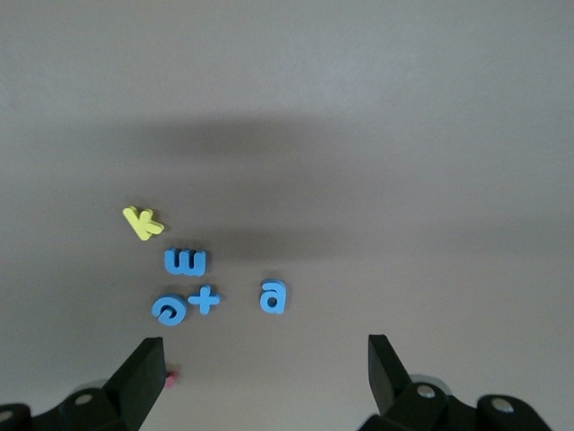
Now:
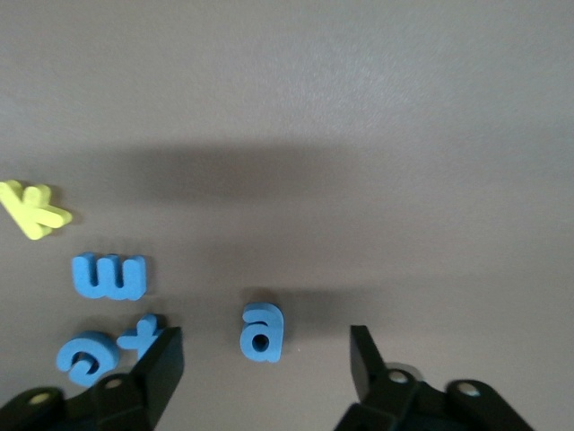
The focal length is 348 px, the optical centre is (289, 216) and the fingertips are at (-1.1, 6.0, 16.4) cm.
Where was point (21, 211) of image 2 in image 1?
[137, 224]
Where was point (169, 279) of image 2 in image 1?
[219, 264]
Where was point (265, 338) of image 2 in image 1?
[275, 300]
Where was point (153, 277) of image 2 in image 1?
[210, 263]
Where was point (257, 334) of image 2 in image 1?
[270, 297]
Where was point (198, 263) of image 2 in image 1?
[237, 255]
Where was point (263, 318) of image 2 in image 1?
[274, 287]
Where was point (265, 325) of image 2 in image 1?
[275, 292]
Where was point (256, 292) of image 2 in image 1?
[271, 272]
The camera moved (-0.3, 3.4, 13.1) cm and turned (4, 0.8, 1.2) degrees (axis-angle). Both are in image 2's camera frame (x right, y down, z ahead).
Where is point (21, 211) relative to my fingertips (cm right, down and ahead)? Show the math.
Same point in image 1: (137, 224)
Lens distortion: small
With the camera's turn undone = (137, 224) rotated by (-4, -0.8, -1.2) degrees = (131, 252)
Parallax in x = 131 - 21 = 110 px
Pixels from centre = 131 - 289 = -158 px
Depth = (focal length * move right - pixels from centre * move ahead) / parallax = (348 * (-0.3) - (-158) * 13.1) / 110 = (-104.4 - (-2069.8)) / 110 = 1965.4 / 110 = 17.9 cm
Right of the camera ~ -14.0 cm
Down from the camera ~ -0.3 cm
Offset = (right, down, depth) - fingertips = (-14.0, -0.3, 17.9) - (-1.1, 6.0, 16.4) = (-12.9, -6.3, 1.5) cm
Between the fingers? no
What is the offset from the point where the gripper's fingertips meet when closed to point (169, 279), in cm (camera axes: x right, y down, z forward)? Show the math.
Same point in image 1: (219, 264)
Lens distortion: small
With the camera's turn undone = (219, 264) rotated by (-4, -0.8, -1.2) degrees = (214, 291)
Parallax in x = 214 - 169 = 45 px
Pixels from centre = 214 - 289 = -75 px
Depth = (focal length * move right - pixels from centre * move ahead) / parallax = (348 * (-0.3) - (-75) * 13.1) / 45 = (-104.4 - (-982.5)) / 45 = 878.1 / 45 = 19.5 cm
Right of the camera = (x - centre x) * depth / focal length = (169 - 289) * 19.5 / 348 = -6.7 cm
Down from the camera = (y - centre y) * depth / focal length = (279 - 216) * 19.5 / 348 = 3.5 cm
Offset = (right, down, depth) - fingertips = (-6.7, 3.5, 19.5) - (-1.1, 6.0, 16.4) = (-5.6, -2.5, 3.1) cm
Between the fingers? no
